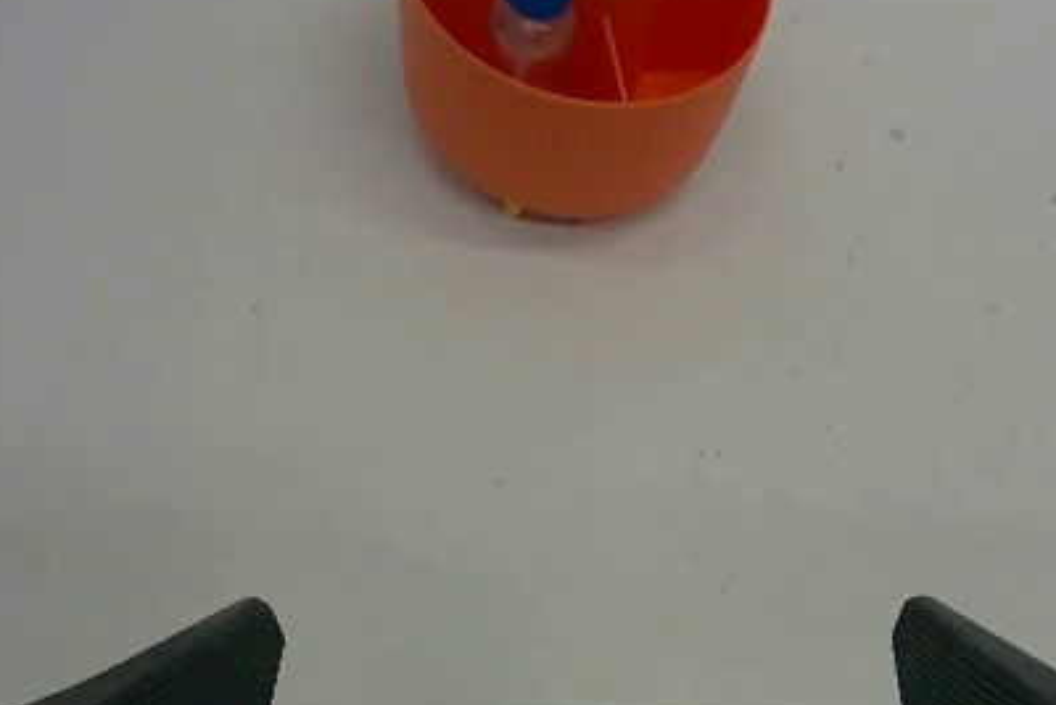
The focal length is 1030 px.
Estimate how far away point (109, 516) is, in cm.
38.4
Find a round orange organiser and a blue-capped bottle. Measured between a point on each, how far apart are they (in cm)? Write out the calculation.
Round orange organiser: pixel (600, 138), depth ≈ 39.3 cm
Blue-capped bottle: pixel (537, 1), depth ≈ 34.7 cm
Difference in the image plane ≈ 3.7 cm
Depth difference = 39.3 − 34.7 = 4.6 cm
Distance = √(difference in the image plane² + depth difference²) = √(3.7² + 4.6²) = 5.9 cm
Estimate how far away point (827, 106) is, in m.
0.518
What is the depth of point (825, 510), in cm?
43.9
